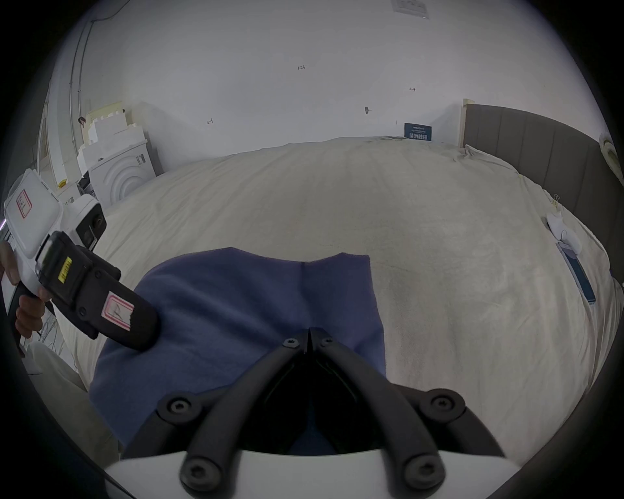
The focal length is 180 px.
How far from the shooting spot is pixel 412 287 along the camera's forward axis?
0.490ft

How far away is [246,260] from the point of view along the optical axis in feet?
0.47

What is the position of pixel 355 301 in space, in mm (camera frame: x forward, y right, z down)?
(123, 30, 36)

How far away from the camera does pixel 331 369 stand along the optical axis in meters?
0.07

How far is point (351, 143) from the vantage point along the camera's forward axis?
687mm

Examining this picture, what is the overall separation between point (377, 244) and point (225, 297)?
162 mm

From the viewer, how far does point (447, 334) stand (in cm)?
11.1

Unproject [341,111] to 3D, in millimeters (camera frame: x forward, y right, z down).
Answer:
(833, 162, -770)

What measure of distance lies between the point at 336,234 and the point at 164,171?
1.73m

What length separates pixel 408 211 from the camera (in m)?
0.24

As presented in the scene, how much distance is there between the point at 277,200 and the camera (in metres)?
0.30

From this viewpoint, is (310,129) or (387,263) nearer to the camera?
(387,263)

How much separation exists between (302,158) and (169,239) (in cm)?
43.4

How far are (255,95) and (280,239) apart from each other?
1107 millimetres

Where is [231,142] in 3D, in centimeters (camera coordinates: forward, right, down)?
(100.5, -53.3, -70.3)

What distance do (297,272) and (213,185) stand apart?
430mm

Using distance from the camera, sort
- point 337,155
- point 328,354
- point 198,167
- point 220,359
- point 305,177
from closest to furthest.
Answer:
point 328,354, point 220,359, point 305,177, point 337,155, point 198,167

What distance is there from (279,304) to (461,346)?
148 millimetres

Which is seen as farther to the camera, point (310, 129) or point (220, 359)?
point (310, 129)

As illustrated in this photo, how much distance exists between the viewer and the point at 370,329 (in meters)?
0.12

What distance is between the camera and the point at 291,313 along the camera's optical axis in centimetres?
12.6

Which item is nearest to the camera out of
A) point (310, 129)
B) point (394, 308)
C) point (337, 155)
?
point (394, 308)
